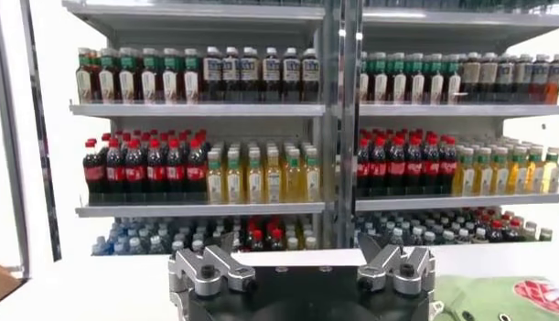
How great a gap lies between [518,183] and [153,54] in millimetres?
1474

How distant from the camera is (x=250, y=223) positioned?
1210 millimetres

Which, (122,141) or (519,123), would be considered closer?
(122,141)

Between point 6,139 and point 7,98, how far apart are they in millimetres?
213

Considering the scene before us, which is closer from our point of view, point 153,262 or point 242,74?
point 153,262

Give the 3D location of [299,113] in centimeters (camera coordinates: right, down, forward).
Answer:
(7.2, -16.7, 109.2)

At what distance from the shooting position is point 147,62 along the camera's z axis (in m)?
1.053

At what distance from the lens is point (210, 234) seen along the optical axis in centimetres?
123.3

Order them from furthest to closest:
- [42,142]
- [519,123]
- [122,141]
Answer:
[519,123] → [122,141] → [42,142]

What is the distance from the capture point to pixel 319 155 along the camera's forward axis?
115.3cm

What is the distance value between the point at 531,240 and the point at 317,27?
1209mm

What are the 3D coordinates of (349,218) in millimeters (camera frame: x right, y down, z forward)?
(235, 195, 1018)

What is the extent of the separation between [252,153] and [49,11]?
1.286 metres

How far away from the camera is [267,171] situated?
1110mm

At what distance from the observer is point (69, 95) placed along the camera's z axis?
155.0 centimetres

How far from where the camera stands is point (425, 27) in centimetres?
120.9

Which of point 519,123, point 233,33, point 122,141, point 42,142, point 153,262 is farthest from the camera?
point 519,123

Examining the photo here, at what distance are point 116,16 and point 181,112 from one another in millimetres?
406

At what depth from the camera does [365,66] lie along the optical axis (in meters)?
1.129

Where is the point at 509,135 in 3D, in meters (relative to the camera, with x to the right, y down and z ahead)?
(1.176, -0.126, 1.535)

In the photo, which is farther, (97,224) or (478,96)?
(97,224)

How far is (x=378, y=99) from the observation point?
113.8cm

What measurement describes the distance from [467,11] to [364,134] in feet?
1.982
